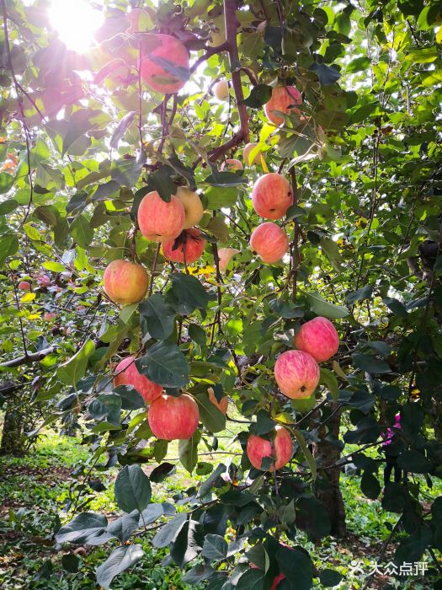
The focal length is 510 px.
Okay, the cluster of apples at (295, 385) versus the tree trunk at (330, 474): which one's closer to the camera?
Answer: The cluster of apples
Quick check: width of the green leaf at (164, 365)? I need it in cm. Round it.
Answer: 6 cm
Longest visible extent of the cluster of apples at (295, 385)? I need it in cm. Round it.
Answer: 29 cm
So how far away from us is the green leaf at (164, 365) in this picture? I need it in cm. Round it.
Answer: 73 cm
